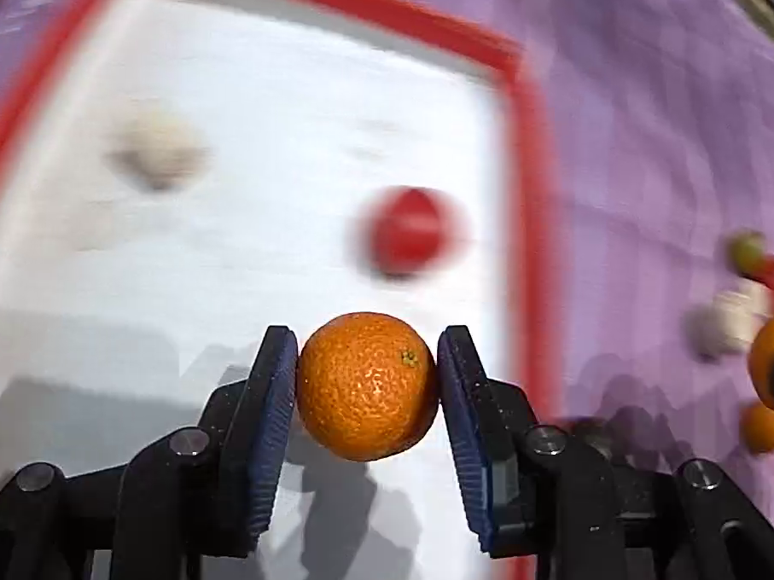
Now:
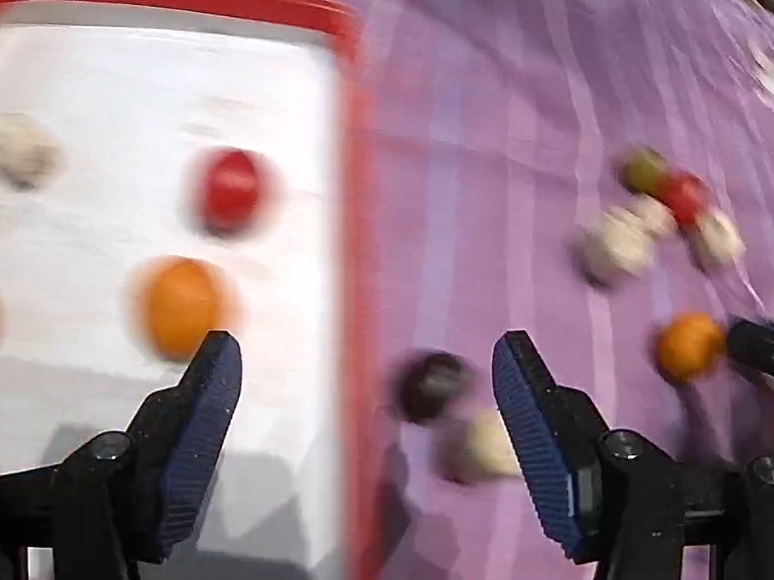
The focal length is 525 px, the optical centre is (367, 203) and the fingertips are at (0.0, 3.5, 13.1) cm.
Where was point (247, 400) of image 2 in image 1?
[412, 458]
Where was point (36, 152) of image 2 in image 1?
[179, 151]
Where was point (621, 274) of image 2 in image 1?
[729, 353]
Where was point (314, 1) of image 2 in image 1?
[486, 34]
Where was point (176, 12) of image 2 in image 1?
[334, 14]
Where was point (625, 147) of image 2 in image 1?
[734, 226]
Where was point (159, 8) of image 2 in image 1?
[314, 6]
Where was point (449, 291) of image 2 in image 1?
[591, 357]
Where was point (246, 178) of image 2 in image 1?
[429, 222]
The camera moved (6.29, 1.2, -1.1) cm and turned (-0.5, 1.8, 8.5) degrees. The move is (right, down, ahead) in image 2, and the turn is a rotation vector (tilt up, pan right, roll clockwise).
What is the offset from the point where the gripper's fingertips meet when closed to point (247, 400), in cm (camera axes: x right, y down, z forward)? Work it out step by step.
Same point in image 1: (412, 458)
Lens distortion: too large to triangulate
Depth ~ 17.4 cm
Right of the camera ~ -4.3 cm
Down from the camera ~ 7.0 cm
Offset = (right, down, depth) - fingertips = (-4.3, 7.0, 17.4) - (0.0, 3.5, 13.1) = (-4.3, 3.5, 4.3) cm
Between the fingers? no
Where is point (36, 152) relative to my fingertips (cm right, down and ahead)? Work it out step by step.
Same point in image 1: (179, 151)
Lens distortion: too large to triangulate
Depth ~ 18.3 cm
Right of the camera ~ -13.5 cm
Down from the camera ~ -2.1 cm
Offset = (right, down, depth) - fingertips = (-13.5, -2.1, 18.3) - (0.0, 3.5, 13.1) = (-13.5, -5.6, 5.2) cm
Between the fingers? no
